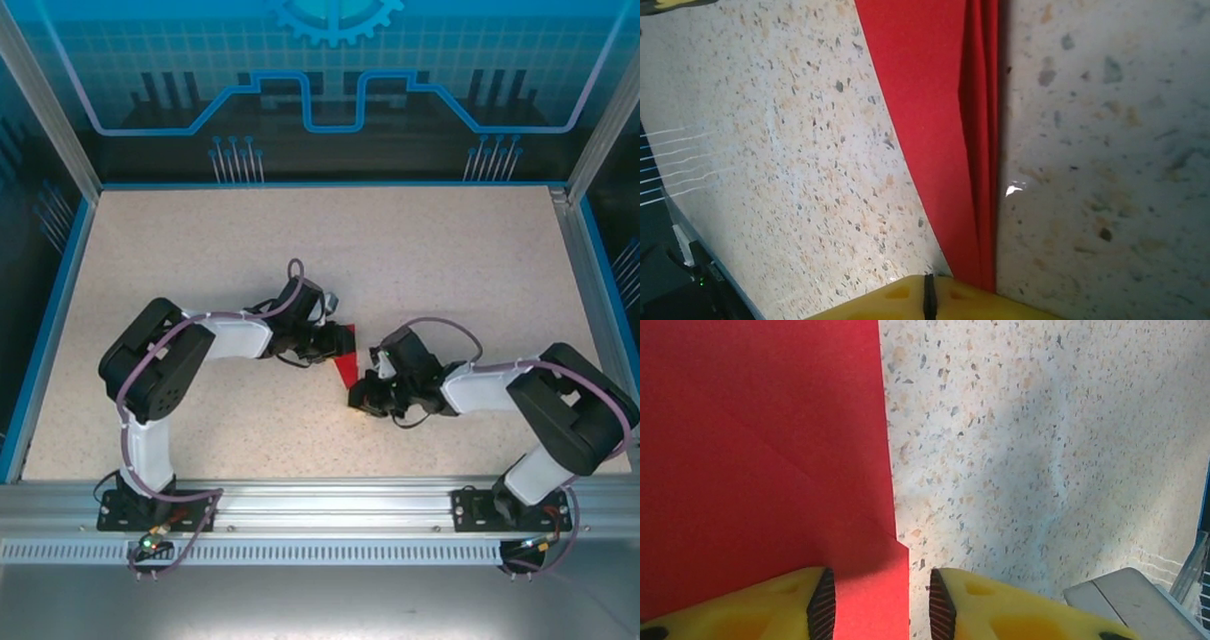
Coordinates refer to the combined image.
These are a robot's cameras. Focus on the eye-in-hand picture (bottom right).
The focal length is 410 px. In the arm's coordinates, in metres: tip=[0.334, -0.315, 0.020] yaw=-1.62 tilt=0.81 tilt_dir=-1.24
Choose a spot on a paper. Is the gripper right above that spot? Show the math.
Paper: pixel (710, 458)
Spot straight below the gripper: (858, 572)
Gap right in the picture ≈ -0.033 m
Gap up in the picture ≈ 0.034 m
Picture right, in the arm's axes = (cos(yaw), sin(yaw)) = (cos(-1.62), sin(-1.62)) = (-0.049, -0.999)
Picture up, in the arm's axes = (-sin(yaw), cos(yaw)) = (0.999, -0.049)
Move = gap right * picture right + gap up * picture up = -0.033 * (-0.049, -0.999) + 0.034 * (0.999, -0.049) = (0.036, 0.031) m
Target = tip + move = (0.334, -0.315) + (0.036, 0.031) = (0.370, -0.284) m
Distance to move = sqrt(0.036^2 + 0.031^2) = 0.048 m
Lined up (within 0.02 m)? 0.048 >= 0.02, so no
